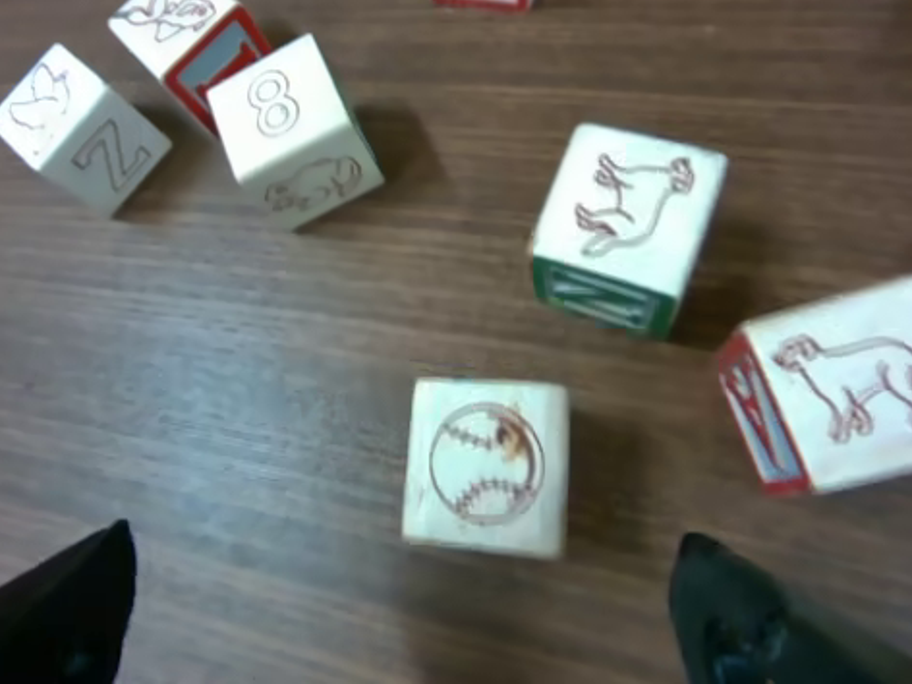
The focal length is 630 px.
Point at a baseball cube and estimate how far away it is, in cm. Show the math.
Location: (489, 468)
Endpoints: (481, 549), (496, 380)
Size in pixels = √((496 − 481)² + (549 − 380)²) = 170 px
Actual size ≈ 3.0 cm
Depth = focal length × actual size ÷ size in pixels = 630 × 3.0 ÷ 170 = 11.1 cm
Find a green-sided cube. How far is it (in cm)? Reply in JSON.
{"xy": [625, 219], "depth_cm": 12.0}
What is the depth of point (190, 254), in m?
0.181
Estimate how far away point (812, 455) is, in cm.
10.1
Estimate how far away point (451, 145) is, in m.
0.169
